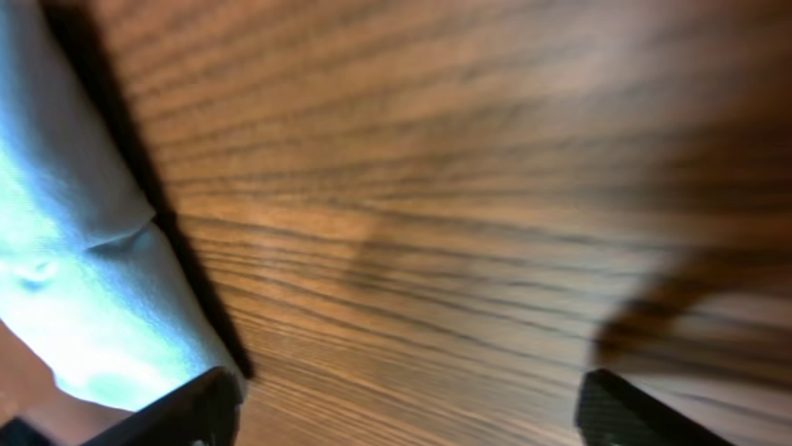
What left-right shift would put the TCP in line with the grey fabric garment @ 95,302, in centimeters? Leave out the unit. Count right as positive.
-12

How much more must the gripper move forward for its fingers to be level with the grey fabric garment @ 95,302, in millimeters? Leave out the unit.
60

